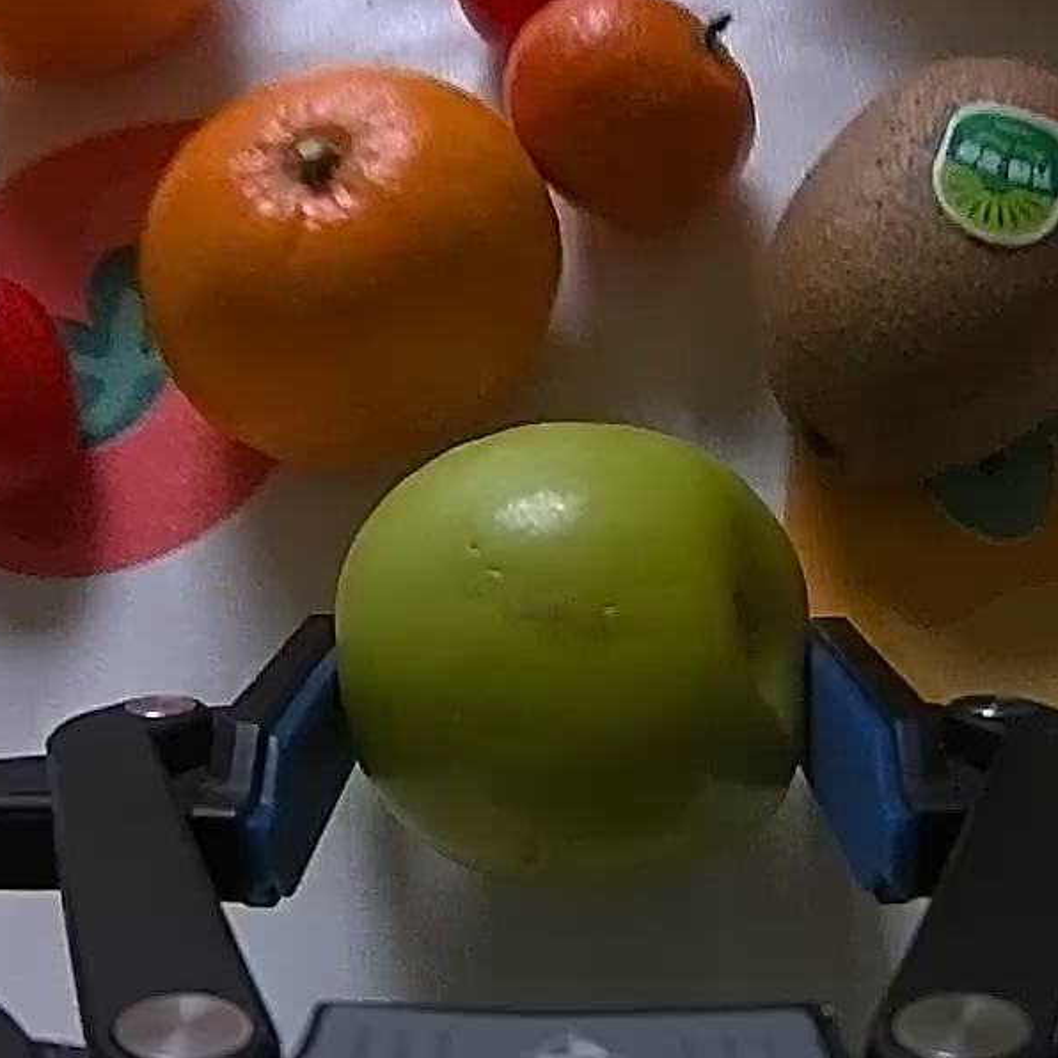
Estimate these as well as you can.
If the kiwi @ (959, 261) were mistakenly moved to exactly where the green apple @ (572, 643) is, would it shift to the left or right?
left
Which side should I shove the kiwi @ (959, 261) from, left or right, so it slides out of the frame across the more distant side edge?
right
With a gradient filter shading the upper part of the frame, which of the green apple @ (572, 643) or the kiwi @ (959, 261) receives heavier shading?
the kiwi
